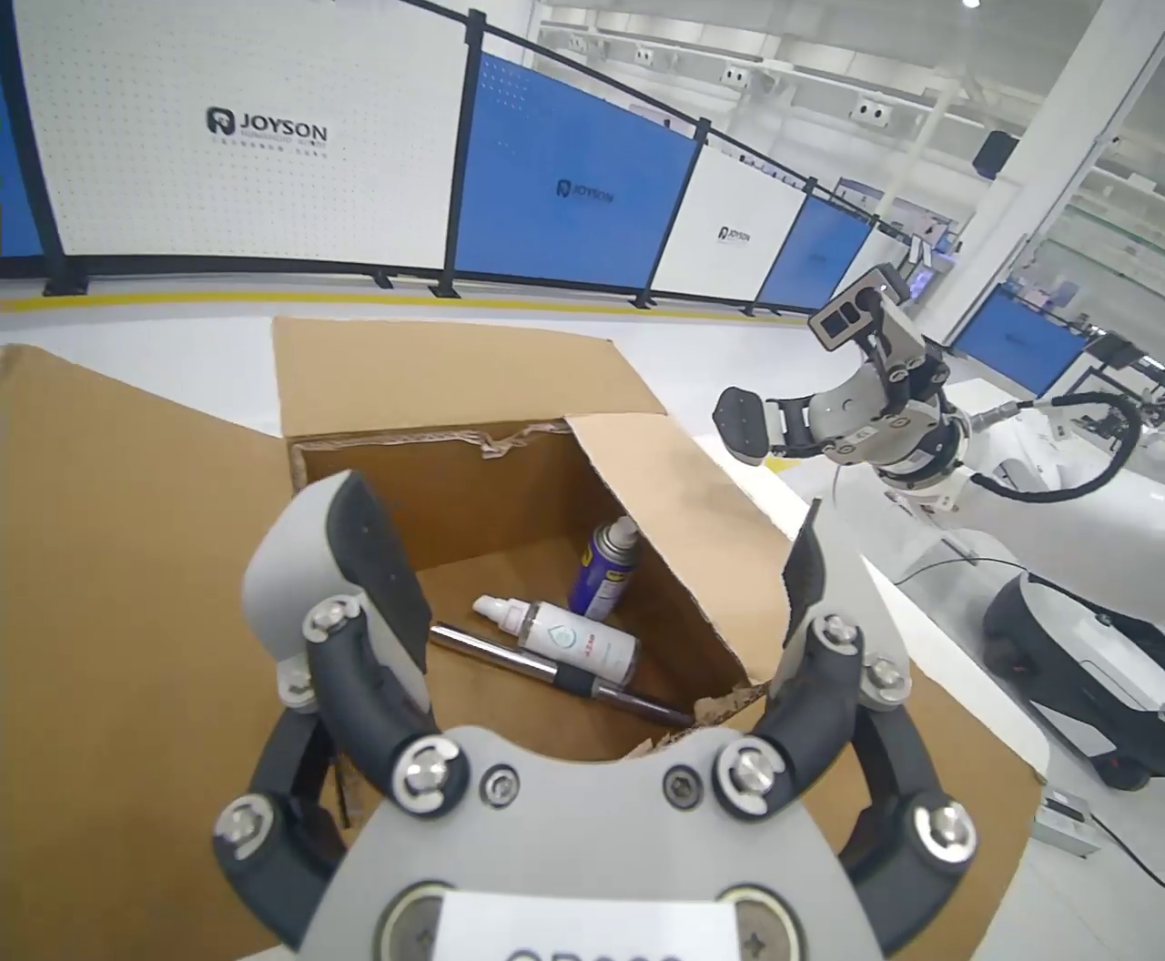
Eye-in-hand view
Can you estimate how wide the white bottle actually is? 1.6 inches.
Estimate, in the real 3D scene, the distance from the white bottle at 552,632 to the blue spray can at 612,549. 3.4 inches.
